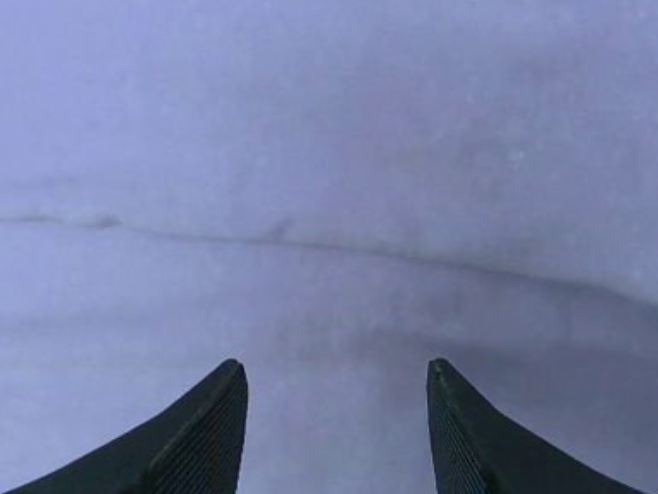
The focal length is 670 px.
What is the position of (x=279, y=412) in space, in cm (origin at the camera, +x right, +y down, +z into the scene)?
(-1.5, 5.2, 20.9)

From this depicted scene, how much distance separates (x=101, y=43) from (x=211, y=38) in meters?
0.041

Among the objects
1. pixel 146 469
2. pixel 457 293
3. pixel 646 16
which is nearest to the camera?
pixel 146 469

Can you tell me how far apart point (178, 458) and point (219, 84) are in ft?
0.450

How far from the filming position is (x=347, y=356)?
0.198 meters

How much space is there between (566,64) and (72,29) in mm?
157

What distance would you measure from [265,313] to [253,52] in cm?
7.8

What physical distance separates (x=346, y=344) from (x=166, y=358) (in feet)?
0.213

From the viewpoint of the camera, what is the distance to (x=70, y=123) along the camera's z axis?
0.756 feet

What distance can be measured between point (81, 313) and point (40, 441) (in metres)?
0.055

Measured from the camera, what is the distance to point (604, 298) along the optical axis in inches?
6.63

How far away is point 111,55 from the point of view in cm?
22.1

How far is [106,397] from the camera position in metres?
0.236

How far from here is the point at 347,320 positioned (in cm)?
19.7

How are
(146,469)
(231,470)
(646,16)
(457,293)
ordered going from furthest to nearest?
1. (457,293)
2. (646,16)
3. (231,470)
4. (146,469)

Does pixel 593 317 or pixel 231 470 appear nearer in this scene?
pixel 231 470

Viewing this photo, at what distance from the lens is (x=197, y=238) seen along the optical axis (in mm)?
215

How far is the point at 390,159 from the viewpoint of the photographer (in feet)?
0.616

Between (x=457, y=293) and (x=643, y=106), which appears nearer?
(x=643, y=106)

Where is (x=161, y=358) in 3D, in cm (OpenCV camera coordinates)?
(-5.6, 3.7, 22.5)

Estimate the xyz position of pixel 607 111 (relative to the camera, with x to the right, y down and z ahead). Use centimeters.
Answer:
(6.9, -3.3, 16.5)

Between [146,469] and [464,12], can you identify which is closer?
[146,469]

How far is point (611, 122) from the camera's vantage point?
6.48 inches
